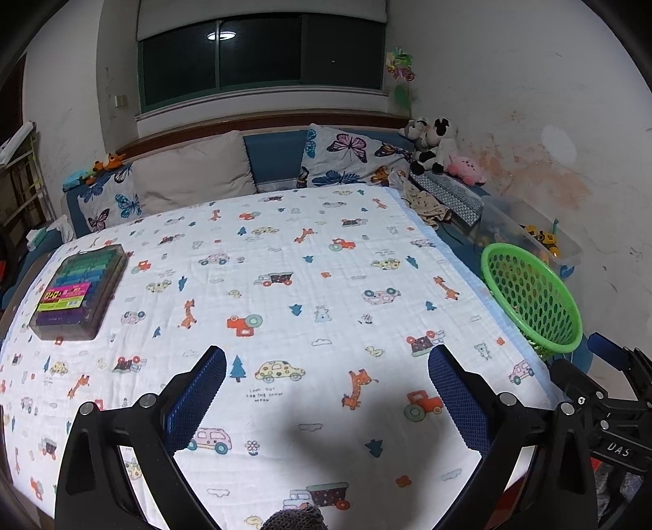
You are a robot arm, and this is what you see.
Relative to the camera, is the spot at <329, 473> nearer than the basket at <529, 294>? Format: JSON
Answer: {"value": true}
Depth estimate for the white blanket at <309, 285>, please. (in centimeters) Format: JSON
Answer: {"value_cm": 35.1}
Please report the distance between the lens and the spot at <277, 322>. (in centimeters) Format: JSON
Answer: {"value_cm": 30.1}
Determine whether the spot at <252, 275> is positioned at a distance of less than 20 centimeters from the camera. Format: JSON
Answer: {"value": false}
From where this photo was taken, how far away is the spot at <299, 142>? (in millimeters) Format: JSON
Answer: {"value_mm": 1159}
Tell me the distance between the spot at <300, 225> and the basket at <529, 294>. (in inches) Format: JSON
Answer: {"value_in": 21.5}
